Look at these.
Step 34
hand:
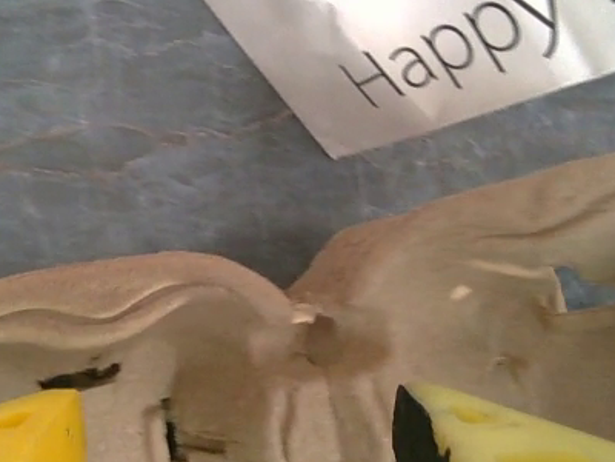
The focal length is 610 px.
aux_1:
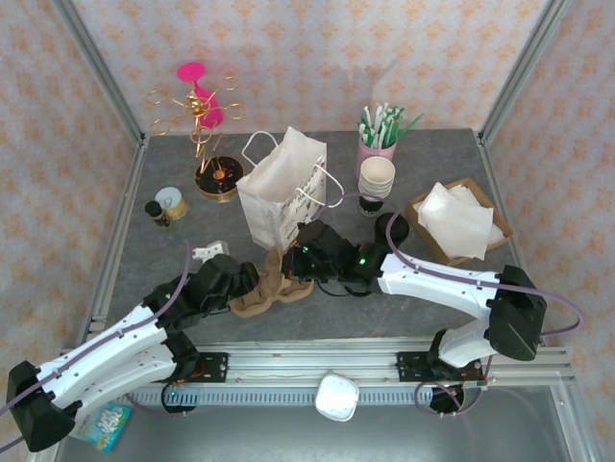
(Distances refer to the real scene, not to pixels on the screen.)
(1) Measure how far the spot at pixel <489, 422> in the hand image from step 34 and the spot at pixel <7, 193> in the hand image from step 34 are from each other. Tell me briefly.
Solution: Best guess: 6.0 inches.
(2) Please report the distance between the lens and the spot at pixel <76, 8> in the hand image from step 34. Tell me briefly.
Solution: Looks like 7.5 inches.
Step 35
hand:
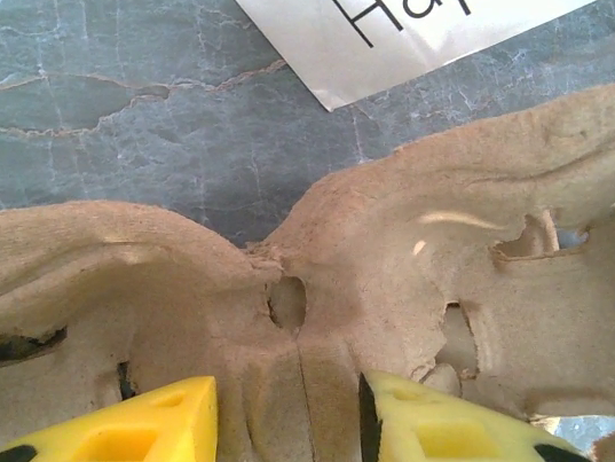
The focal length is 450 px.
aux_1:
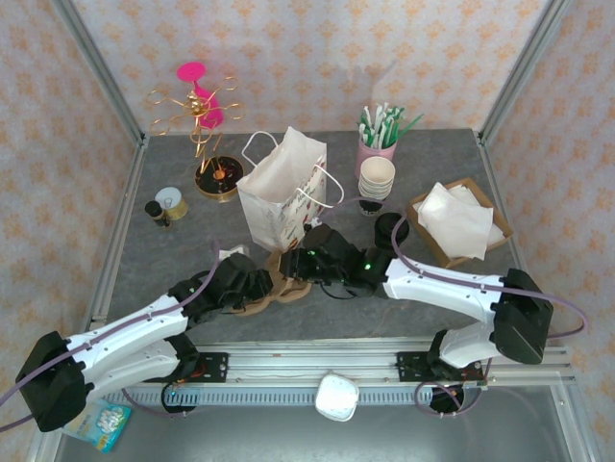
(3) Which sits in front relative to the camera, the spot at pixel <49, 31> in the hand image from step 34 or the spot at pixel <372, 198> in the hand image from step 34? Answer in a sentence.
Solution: I'd say the spot at pixel <49, 31> in the hand image from step 34.
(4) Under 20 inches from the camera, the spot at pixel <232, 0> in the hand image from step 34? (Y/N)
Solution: Y
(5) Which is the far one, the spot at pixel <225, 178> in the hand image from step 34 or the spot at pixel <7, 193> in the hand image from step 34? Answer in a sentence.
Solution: The spot at pixel <225, 178> in the hand image from step 34, it's more distant.
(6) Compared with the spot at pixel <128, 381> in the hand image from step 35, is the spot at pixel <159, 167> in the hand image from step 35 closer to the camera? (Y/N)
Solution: N
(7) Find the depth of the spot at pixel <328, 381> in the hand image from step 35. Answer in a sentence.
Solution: That's 3.6 inches.
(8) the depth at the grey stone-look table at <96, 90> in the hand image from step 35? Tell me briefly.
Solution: 5.3 inches from the camera.
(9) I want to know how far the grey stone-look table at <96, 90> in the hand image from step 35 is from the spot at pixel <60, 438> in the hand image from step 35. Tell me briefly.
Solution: Best guess: 4.1 inches.
